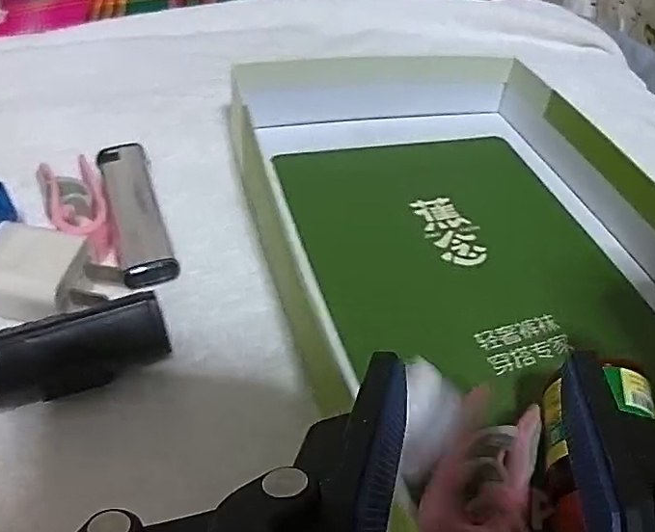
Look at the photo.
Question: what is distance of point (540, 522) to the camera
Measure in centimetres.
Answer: Close to 14.1 cm.

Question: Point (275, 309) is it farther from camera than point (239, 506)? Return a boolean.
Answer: true

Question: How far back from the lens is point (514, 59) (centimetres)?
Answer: 28.0 cm, roughly.

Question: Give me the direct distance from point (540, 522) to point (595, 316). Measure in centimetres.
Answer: Roughly 8.9 cm in a straight line.

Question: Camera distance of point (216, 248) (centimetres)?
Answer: Roughly 22.0 cm from the viewpoint.

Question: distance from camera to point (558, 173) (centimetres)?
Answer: About 26.2 cm.

